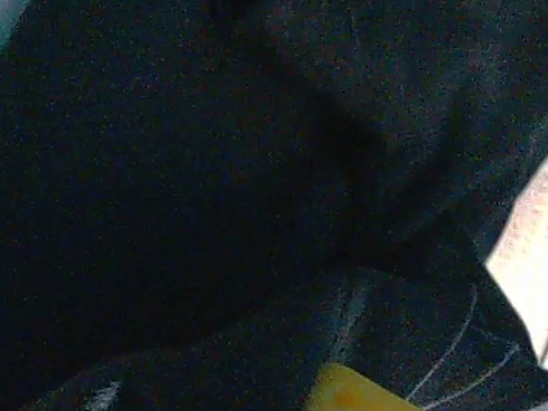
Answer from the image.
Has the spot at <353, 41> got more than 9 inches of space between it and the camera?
No
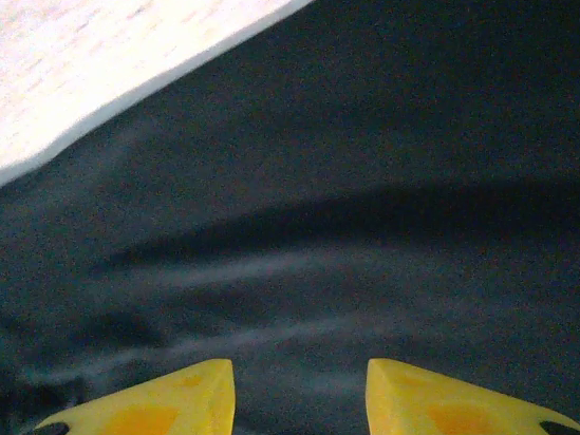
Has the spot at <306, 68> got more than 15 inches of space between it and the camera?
No
